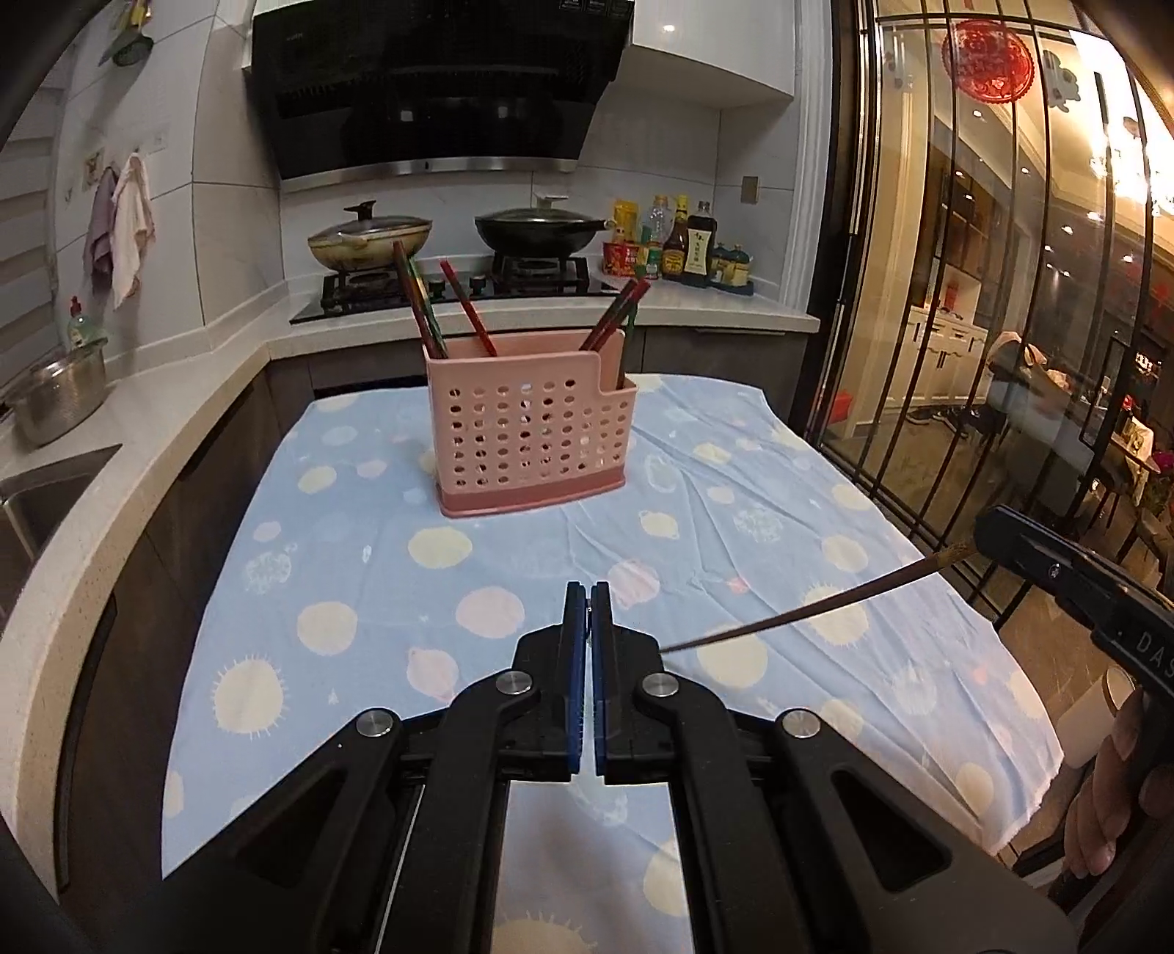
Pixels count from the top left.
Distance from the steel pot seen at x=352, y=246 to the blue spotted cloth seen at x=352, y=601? 85.6 cm
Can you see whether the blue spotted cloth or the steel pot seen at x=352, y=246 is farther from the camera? The steel pot
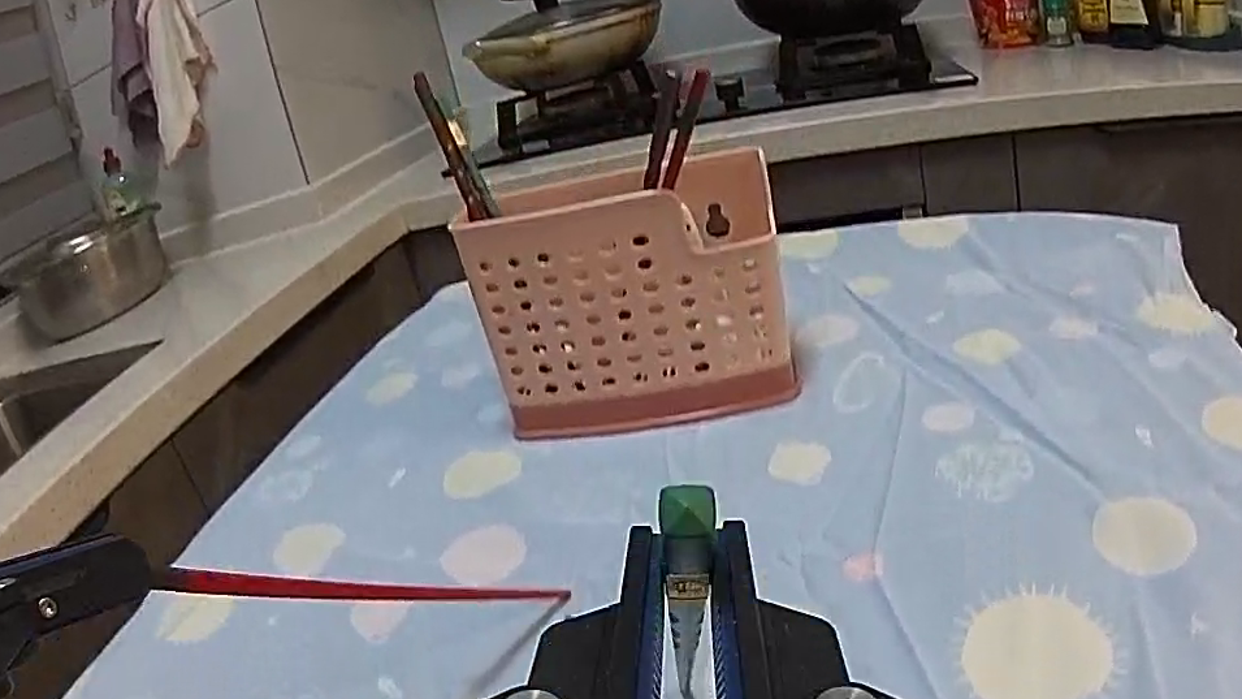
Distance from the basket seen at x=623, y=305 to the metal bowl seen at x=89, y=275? 86.6 cm
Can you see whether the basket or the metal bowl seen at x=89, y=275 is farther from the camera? The metal bowl
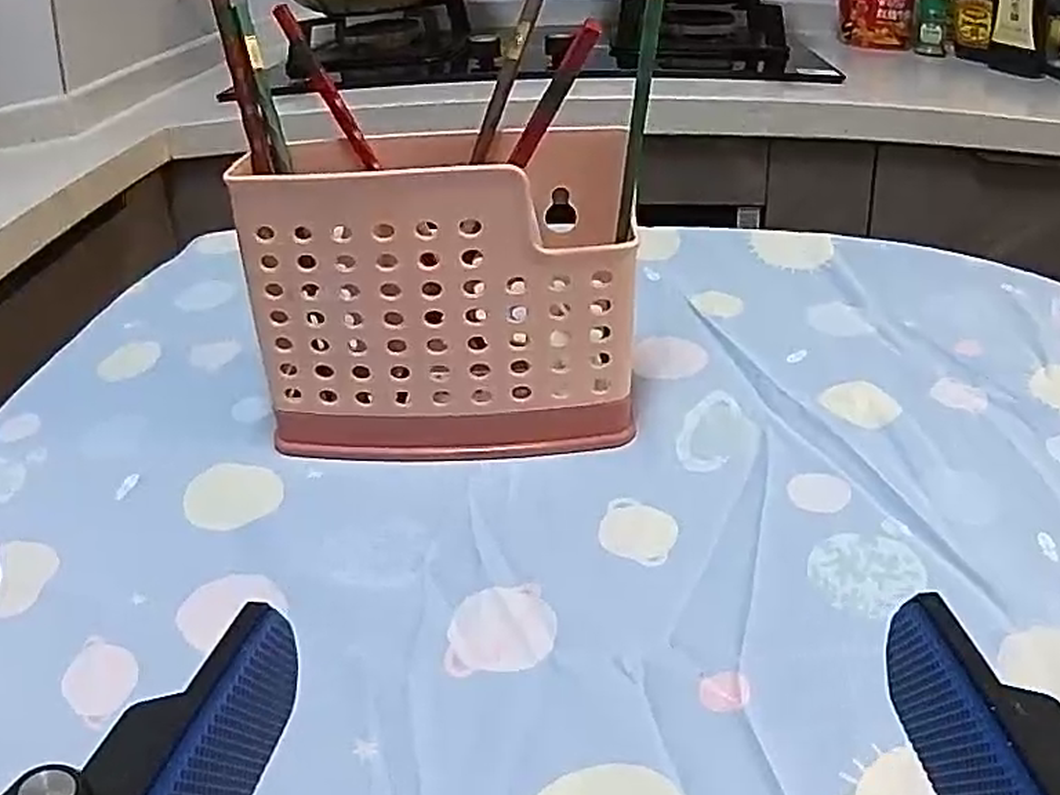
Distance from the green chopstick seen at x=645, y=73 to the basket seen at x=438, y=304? 14.1 cm
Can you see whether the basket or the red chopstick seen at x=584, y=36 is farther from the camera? The basket
